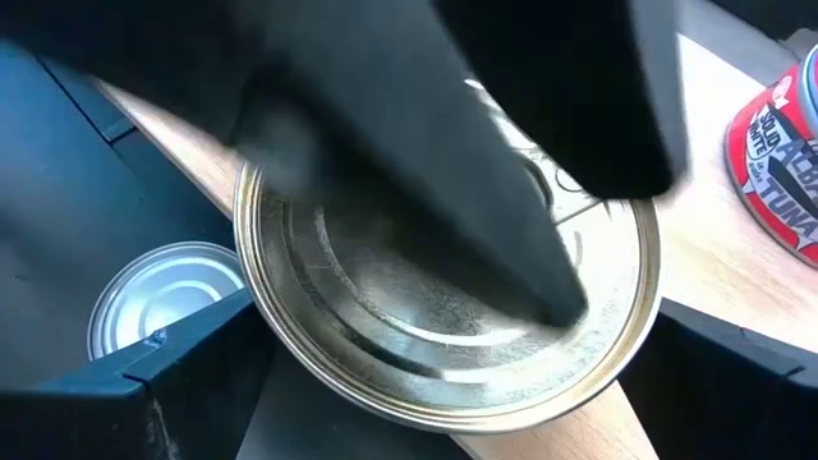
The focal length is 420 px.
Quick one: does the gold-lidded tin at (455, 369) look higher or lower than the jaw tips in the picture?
lower

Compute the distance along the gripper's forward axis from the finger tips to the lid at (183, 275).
~115 mm

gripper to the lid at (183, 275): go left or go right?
left

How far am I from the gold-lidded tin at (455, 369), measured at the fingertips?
~35 mm

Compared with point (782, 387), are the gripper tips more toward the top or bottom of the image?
top

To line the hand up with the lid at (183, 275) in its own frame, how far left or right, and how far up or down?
left: 139 mm, down: 51 mm

